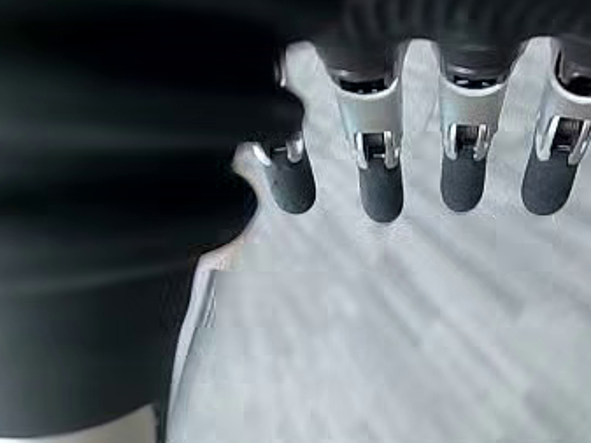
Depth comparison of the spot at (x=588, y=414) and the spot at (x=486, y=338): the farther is the spot at (x=486, y=338).
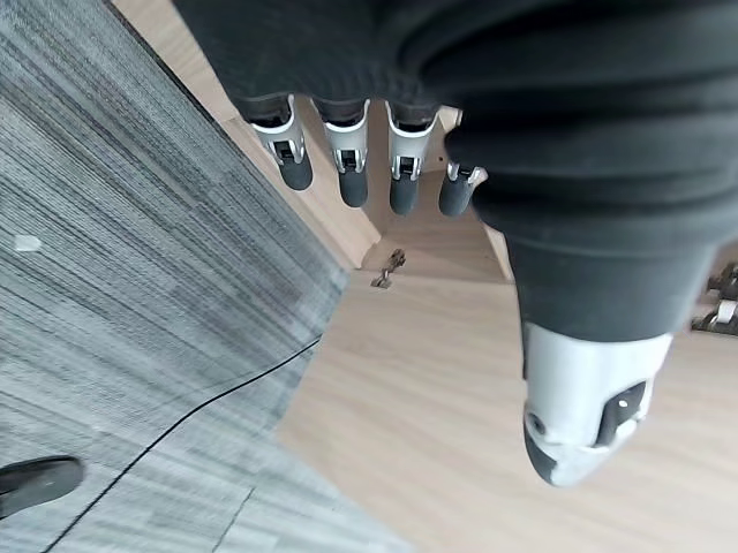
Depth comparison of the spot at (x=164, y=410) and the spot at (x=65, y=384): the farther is the spot at (x=164, y=410).
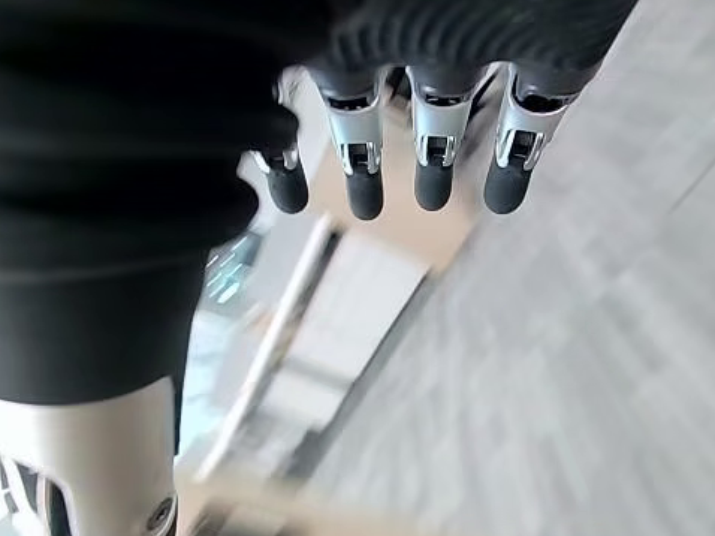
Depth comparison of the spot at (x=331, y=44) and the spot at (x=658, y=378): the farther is the spot at (x=658, y=378).
